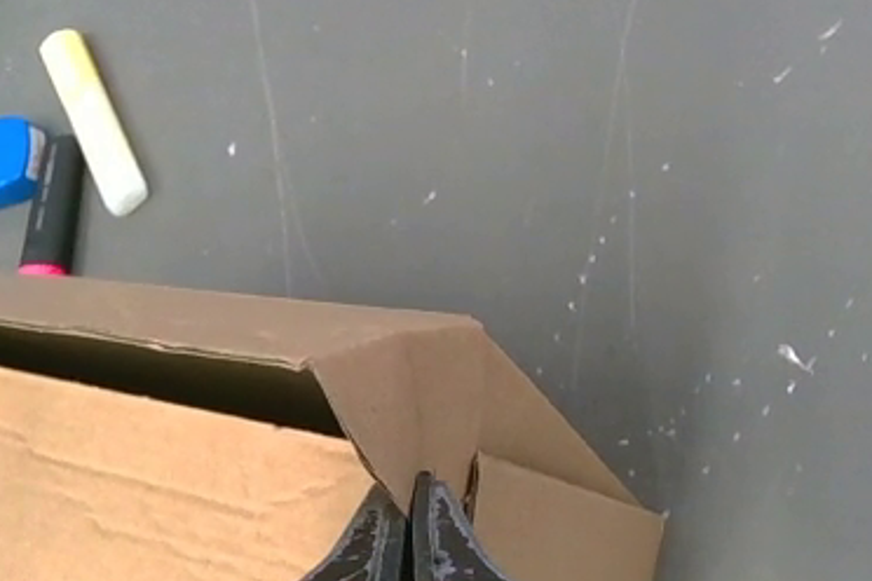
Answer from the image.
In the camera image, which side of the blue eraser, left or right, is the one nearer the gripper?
Right.
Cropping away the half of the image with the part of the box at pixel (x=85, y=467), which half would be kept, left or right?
Right.
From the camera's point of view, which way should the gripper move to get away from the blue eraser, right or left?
Right.
